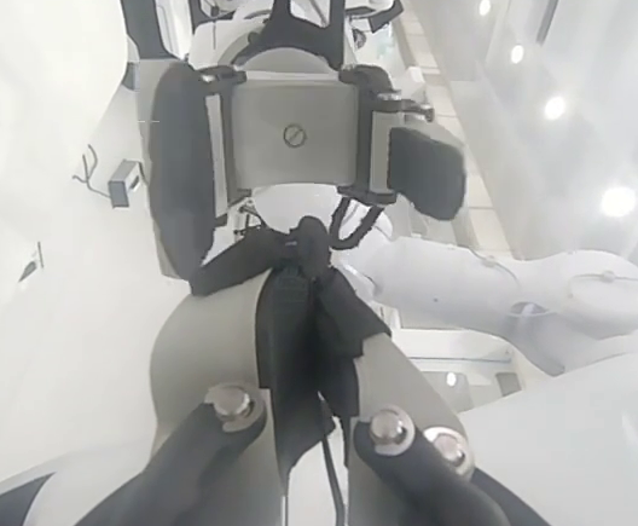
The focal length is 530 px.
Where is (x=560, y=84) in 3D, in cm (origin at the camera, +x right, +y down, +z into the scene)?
(253.5, -185.0, 572.1)

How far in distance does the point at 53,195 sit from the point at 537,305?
48.7cm

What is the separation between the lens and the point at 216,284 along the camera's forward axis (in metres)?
0.128

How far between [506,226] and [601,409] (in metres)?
5.971

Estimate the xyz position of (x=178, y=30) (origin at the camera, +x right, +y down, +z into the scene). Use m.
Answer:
(-0.592, -0.972, 2.341)

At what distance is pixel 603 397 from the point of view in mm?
413

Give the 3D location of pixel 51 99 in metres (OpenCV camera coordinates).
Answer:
(-0.238, -0.143, 0.490)

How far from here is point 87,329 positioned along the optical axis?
2186 mm

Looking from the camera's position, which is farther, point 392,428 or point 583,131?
point 583,131

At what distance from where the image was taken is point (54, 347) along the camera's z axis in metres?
1.916

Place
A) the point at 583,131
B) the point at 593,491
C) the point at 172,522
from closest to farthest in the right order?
the point at 172,522, the point at 593,491, the point at 583,131

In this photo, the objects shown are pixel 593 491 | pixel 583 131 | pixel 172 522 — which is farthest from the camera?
pixel 583 131

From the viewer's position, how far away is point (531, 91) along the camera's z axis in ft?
20.067

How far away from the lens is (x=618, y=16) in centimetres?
505.4

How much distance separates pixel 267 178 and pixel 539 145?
637.9 cm

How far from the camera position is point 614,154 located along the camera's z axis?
511.9cm

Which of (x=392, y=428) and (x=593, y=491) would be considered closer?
(x=392, y=428)

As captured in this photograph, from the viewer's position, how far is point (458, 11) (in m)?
6.631

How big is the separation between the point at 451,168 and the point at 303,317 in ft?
0.232

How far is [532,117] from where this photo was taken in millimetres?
6057

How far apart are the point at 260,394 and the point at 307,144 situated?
0.125 meters

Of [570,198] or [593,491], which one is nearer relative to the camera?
[593,491]

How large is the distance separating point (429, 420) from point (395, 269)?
0.496 m
